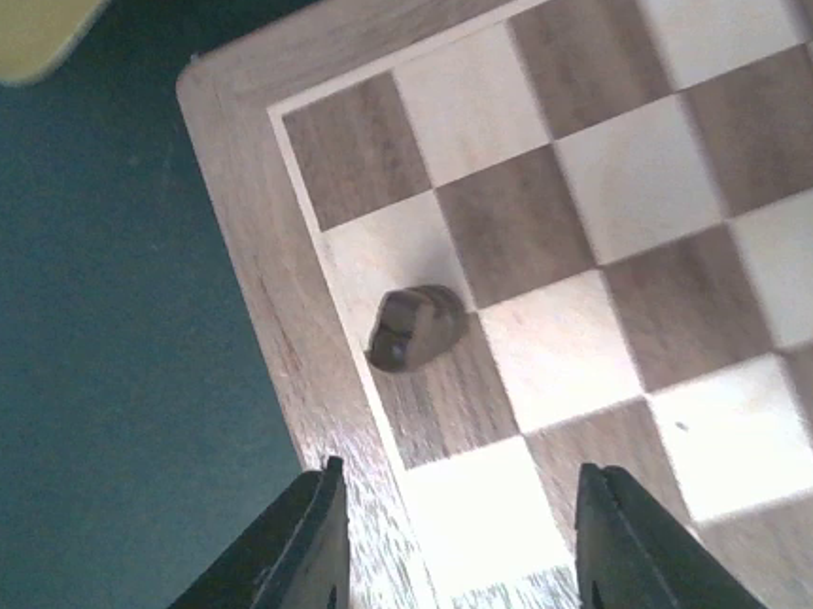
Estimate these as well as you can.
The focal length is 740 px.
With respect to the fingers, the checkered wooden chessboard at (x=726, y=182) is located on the right.
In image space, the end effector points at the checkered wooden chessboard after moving up.
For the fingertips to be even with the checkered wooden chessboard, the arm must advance 8.2 centimeters.
